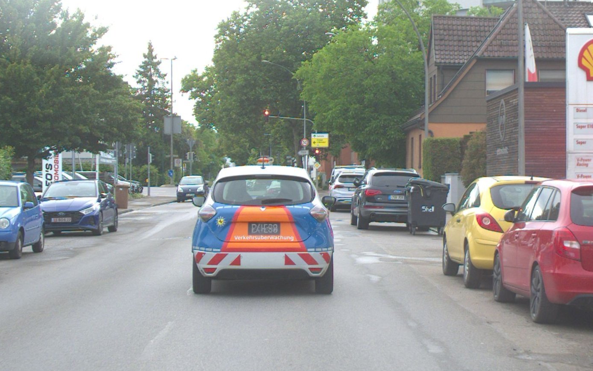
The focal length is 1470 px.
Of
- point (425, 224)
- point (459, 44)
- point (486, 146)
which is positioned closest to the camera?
point (425, 224)

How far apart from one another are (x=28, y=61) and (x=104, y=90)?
3.04 m

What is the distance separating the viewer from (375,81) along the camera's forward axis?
70.0 metres

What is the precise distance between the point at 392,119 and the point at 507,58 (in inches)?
396

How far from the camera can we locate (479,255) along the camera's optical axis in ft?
63.6

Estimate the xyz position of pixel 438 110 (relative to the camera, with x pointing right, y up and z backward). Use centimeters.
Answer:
(600, 317, -6196)

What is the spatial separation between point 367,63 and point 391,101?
345 cm

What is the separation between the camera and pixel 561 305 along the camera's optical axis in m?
14.4

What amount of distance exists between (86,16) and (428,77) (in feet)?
77.6

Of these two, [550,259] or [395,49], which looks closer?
[550,259]

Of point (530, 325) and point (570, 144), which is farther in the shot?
point (570, 144)

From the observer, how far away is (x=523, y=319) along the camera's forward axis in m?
15.2

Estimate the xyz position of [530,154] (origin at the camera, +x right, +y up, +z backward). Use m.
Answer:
(6.50, 0.87, -40.91)

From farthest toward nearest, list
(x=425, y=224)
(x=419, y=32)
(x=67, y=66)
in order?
1. (x=419, y=32)
2. (x=67, y=66)
3. (x=425, y=224)

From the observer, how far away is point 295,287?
16751mm

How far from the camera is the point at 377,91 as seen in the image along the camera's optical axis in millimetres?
74185

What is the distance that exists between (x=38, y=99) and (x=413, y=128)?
25032 millimetres

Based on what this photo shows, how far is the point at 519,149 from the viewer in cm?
4297

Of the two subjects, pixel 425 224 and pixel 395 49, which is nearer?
pixel 425 224

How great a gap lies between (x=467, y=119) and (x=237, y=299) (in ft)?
152

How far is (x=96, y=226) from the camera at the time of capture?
121 feet

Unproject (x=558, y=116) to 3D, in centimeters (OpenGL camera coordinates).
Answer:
(715, 188, -4006)

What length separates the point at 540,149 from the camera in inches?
1577
